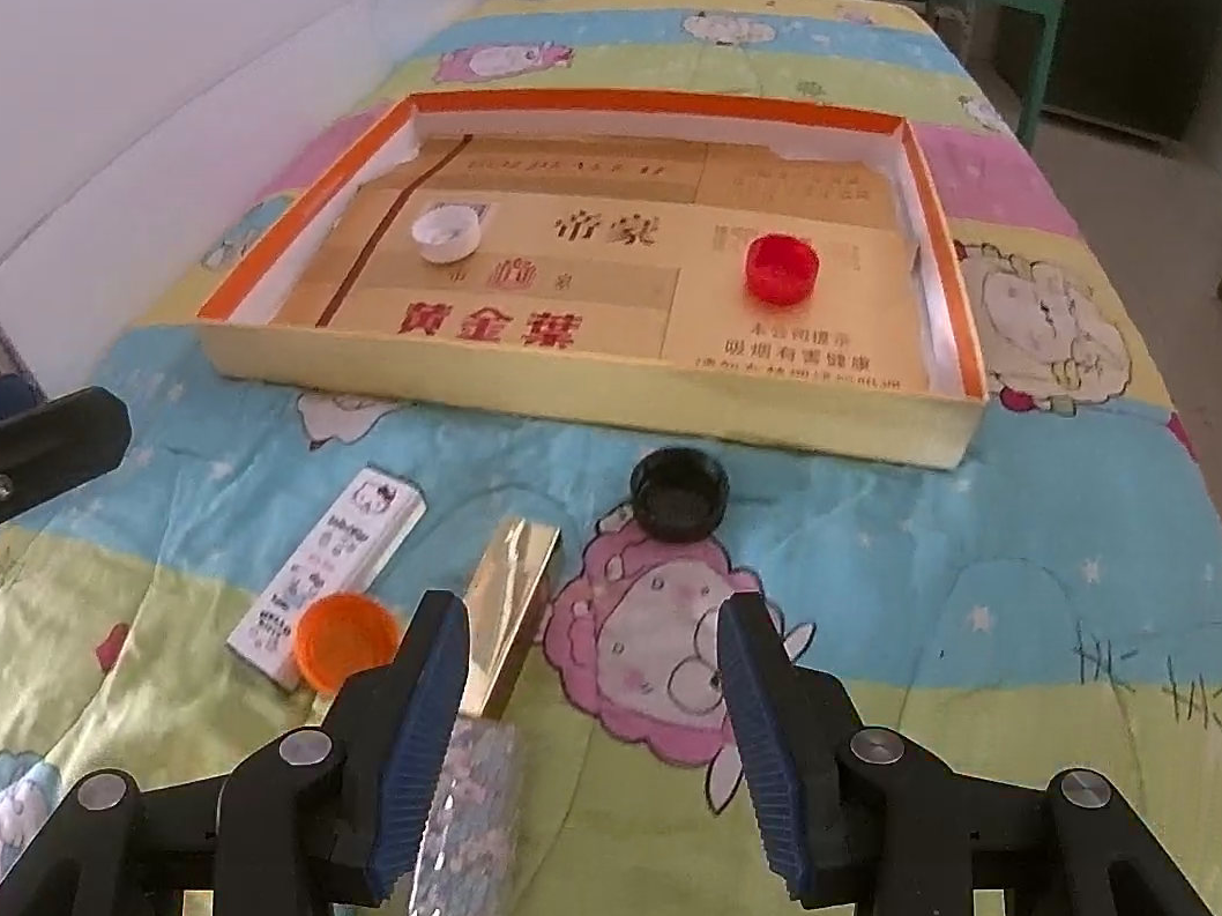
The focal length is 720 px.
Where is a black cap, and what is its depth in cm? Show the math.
Position in the image: (682, 496)
Edge pixels: (629, 488), (727, 502)
Apparent size = √((727 − 629)² + (502 − 488)²) = 99 px
Real size ≈ 3.0 cm
Depth = focal length × real size / apparent size = 720 × 3.0 / 99 = 21.8 cm
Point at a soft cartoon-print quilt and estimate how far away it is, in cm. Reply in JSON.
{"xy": [1016, 559], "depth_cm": 19.9}
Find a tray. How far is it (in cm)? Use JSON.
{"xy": [590, 407], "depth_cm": 24.2}
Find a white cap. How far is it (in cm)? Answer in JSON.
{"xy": [447, 232], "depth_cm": 31.6}
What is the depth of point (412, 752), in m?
0.084
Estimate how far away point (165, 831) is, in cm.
6.2
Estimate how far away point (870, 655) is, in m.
0.184
